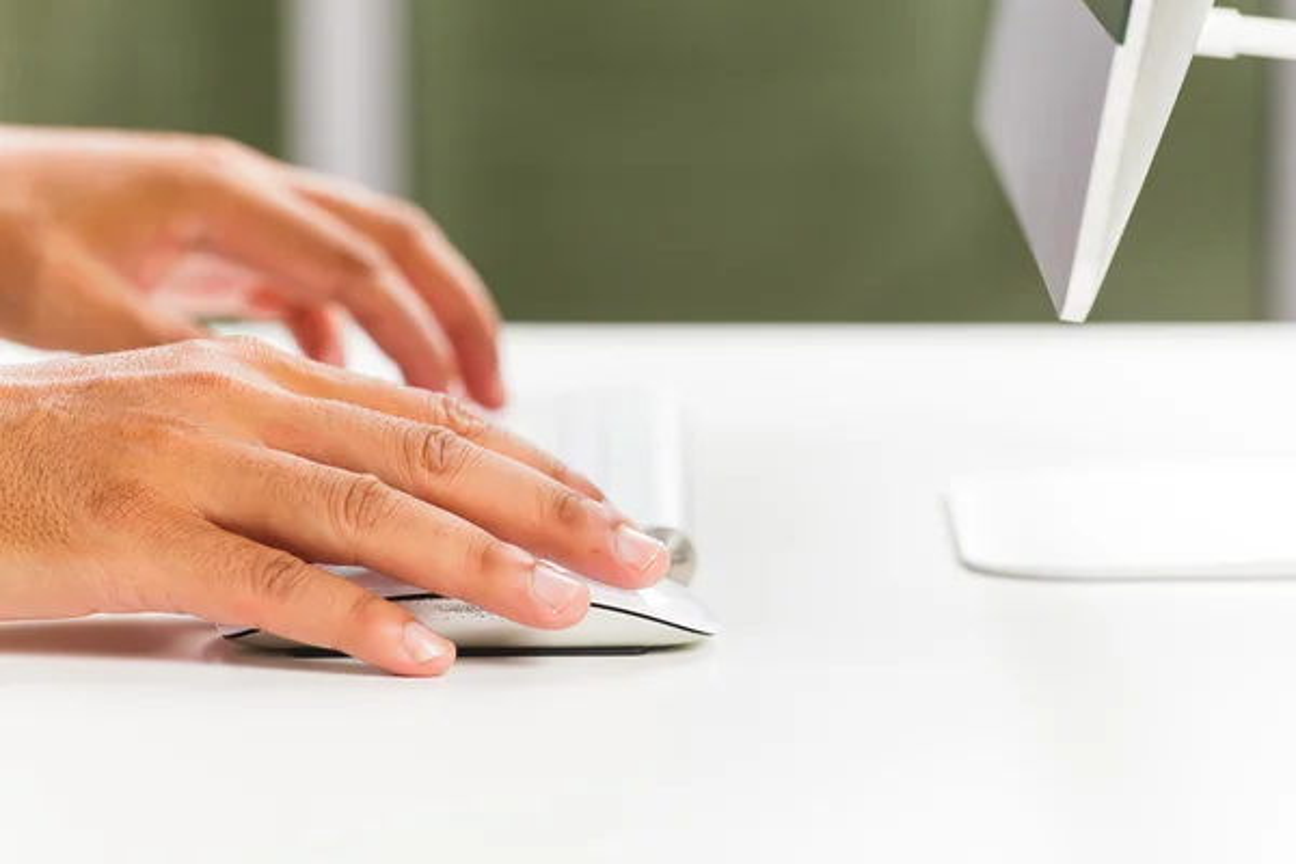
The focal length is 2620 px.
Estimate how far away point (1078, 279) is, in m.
0.622
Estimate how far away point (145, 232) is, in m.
0.855
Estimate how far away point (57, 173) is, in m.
0.866
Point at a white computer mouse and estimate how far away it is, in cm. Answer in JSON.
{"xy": [500, 633], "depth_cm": 59.0}
